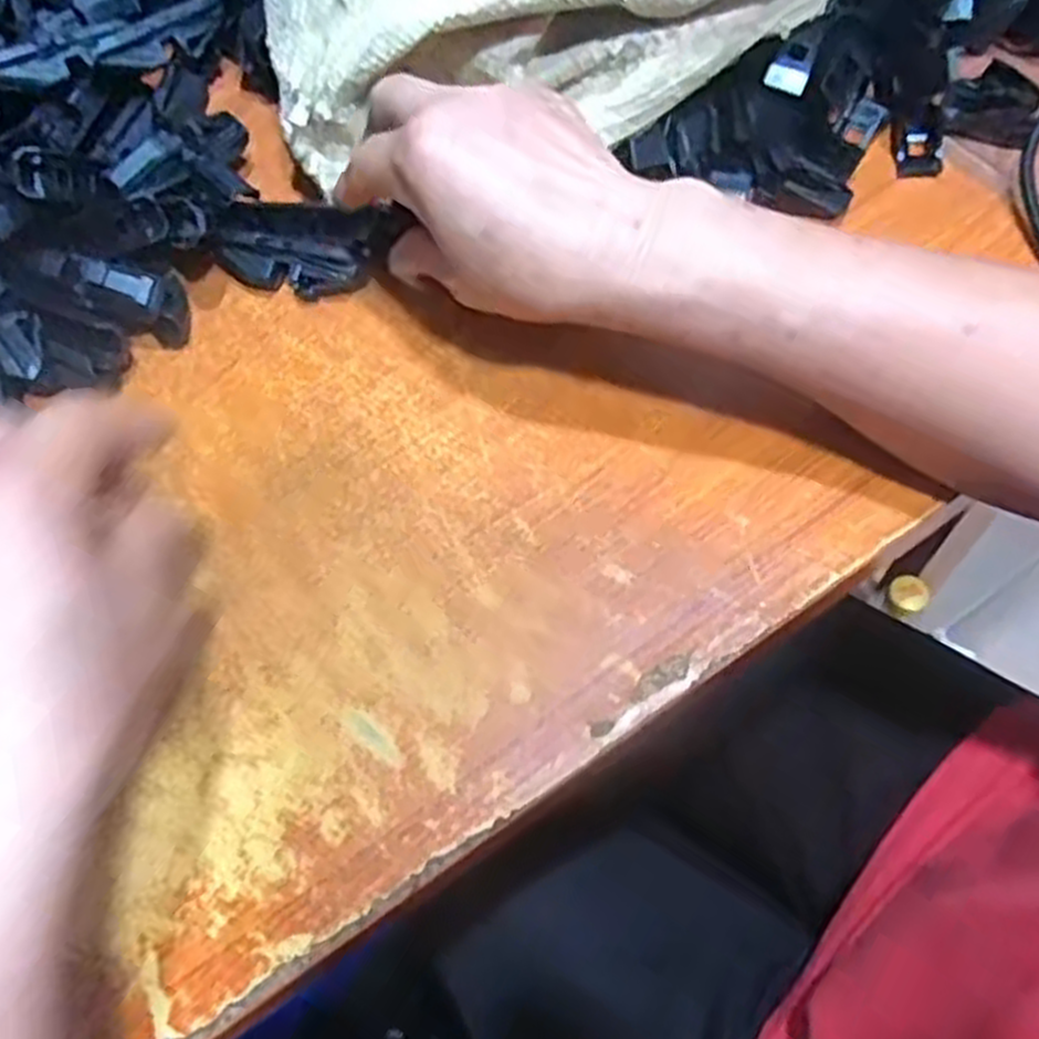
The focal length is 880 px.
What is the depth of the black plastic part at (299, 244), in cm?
40.3
